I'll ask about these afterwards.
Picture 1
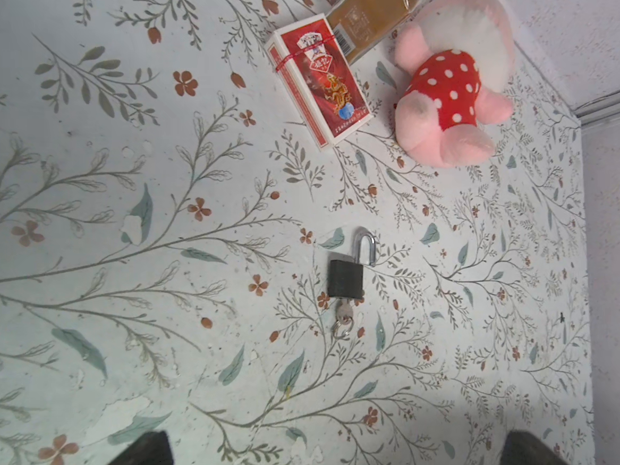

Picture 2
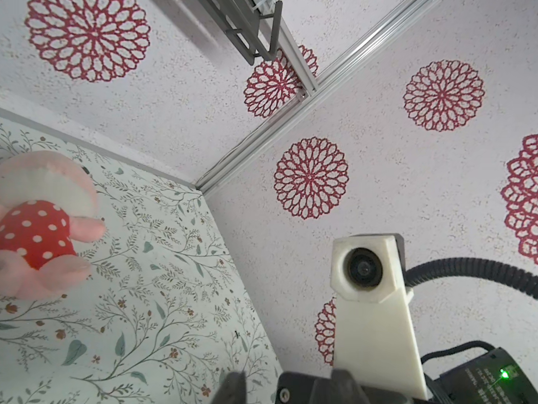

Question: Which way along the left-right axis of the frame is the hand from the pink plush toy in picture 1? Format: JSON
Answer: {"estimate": "left"}

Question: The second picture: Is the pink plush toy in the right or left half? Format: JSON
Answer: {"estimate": "left"}

